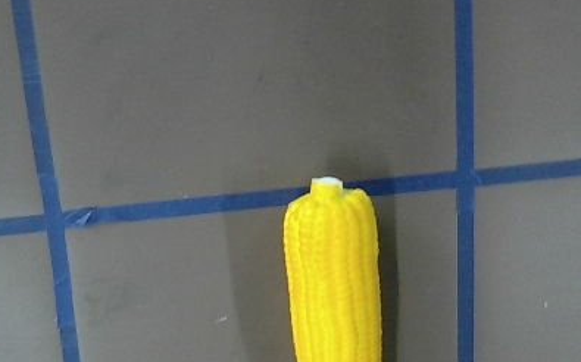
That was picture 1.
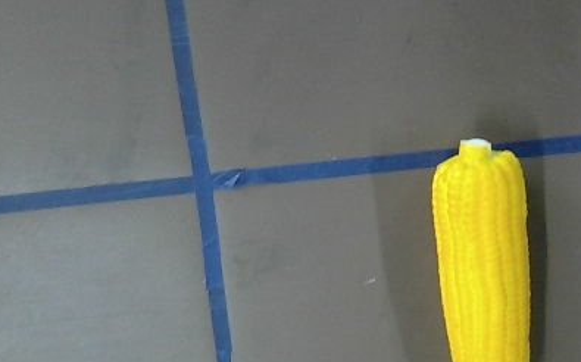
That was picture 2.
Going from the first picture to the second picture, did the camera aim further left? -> Yes
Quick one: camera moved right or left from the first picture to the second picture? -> Left
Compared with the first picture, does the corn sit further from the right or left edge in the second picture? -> Left
